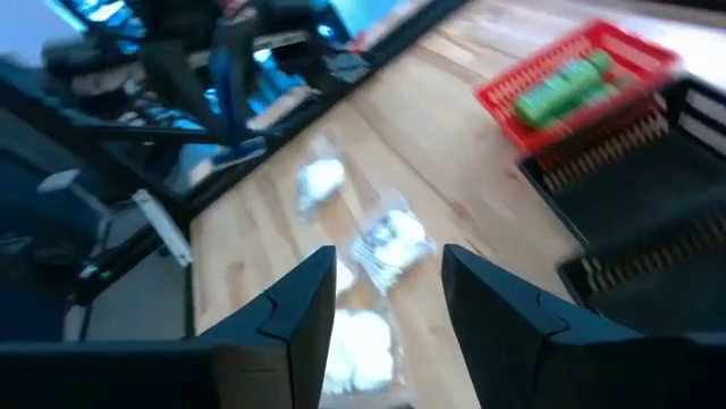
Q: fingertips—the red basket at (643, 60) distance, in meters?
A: 0.390
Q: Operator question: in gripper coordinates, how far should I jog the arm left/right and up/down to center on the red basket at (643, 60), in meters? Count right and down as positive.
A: (0.261, -0.059)
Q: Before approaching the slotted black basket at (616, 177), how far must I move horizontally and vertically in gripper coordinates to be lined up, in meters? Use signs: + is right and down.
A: (0.226, 0.043)
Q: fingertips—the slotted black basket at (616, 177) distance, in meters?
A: 0.327
